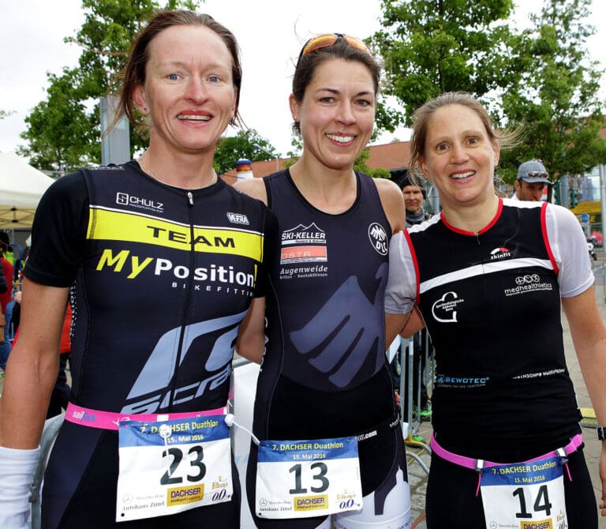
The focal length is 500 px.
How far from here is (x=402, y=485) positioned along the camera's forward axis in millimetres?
1933

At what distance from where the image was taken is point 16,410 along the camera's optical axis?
1.36m

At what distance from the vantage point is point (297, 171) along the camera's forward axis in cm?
211

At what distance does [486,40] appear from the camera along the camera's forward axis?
12391mm

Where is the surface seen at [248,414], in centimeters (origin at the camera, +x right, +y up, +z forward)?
(-28, -77, 255)

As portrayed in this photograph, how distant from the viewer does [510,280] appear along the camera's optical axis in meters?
1.77

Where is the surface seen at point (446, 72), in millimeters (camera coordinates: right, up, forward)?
(3536, 4743, 12266)

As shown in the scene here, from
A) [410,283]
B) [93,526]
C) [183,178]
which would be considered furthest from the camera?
[410,283]

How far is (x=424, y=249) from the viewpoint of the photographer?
194 centimetres

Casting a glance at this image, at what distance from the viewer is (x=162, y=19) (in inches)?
65.6

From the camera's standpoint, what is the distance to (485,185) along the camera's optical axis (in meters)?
1.91

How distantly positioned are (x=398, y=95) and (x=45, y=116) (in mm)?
9910

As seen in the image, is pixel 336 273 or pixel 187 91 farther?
pixel 336 273

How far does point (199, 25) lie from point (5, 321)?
5.92 meters

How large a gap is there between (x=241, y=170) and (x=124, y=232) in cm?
223

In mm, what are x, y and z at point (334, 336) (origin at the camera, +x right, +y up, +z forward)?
(118, -273, 1880)

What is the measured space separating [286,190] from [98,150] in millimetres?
13739

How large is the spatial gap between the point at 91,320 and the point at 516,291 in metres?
1.41

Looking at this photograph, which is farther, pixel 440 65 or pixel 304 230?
pixel 440 65

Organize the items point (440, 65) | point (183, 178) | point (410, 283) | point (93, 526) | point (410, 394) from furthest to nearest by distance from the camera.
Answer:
point (440, 65) > point (410, 394) > point (410, 283) > point (183, 178) > point (93, 526)

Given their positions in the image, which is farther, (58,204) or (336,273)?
(336,273)

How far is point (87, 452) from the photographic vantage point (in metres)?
1.39

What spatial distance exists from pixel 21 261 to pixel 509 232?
1391cm
